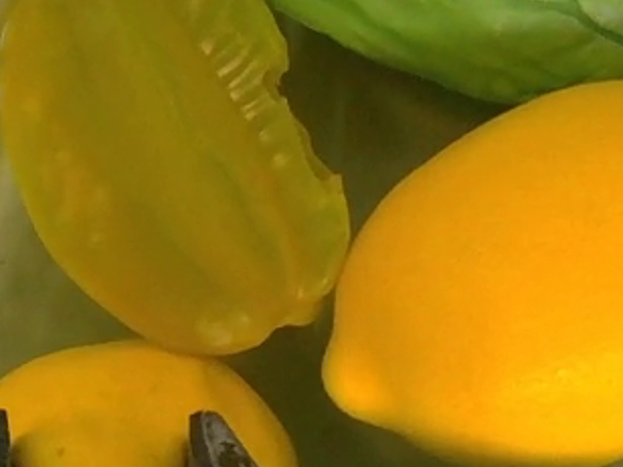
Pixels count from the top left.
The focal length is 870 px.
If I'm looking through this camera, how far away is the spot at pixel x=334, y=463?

Somewhere near 20.7 cm.

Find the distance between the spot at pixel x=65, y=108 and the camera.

16.7 cm, roughly.

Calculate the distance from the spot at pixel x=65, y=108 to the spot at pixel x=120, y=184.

Close to 1.9 cm.

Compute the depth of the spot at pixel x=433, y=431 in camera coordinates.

Depth: 16.1 cm.

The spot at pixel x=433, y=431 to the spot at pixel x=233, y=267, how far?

About 4.7 cm.

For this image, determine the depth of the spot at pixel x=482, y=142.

Approximately 16.9 cm.

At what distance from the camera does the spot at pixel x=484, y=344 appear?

Depth: 15.5 cm.

